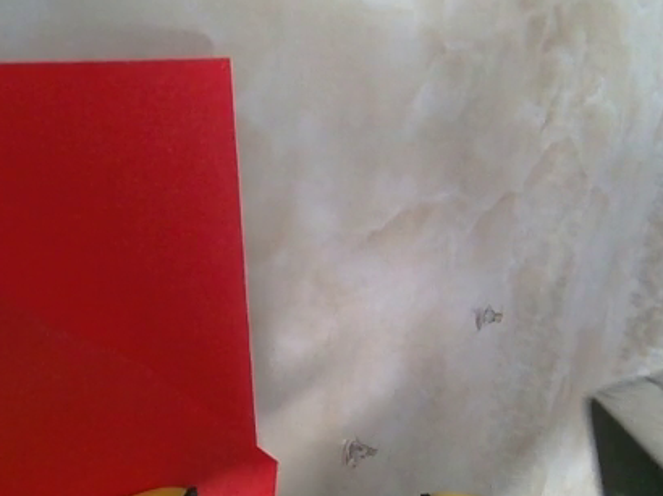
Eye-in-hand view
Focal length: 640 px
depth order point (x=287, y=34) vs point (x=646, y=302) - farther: point (x=646, y=302)
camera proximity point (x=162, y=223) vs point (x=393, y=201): point (x=162, y=223)
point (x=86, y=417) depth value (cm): 7.7
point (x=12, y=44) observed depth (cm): 6.5
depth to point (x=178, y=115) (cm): 8.0
